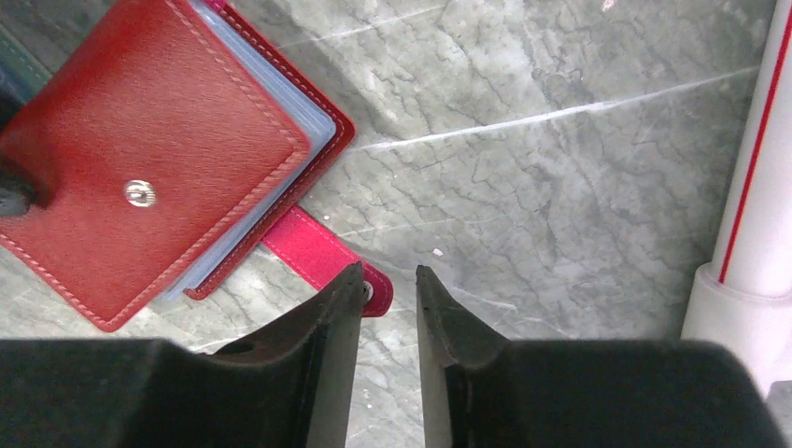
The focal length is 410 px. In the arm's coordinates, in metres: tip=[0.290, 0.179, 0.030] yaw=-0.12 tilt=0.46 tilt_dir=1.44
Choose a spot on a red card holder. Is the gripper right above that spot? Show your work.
Red card holder: at (152, 112)
Where the gripper would land: (389, 245)
Error right in the image: about -0.066 m
Error up in the image: about 0.060 m
Image right, in the arm's axes = (cos(yaw), sin(yaw)) = (cos(-0.12), sin(-0.12)) = (0.993, -0.120)
Image up, in the arm's axes = (-sin(yaw), cos(yaw)) = (0.120, 0.993)
Move = error right * image right + error up * image up = -0.066 * (0.993, -0.120) + 0.060 * (0.120, 0.993) = (-0.058, 0.067) m
Goal = tip + move = (0.290, 0.179) + (-0.058, 0.067) = (0.232, 0.246) m
Length of the move = sqrt((-0.058)^2 + 0.067^2) = 0.089 m
Lined up (within 0.02 m)? 0.089 >= 0.02, so no
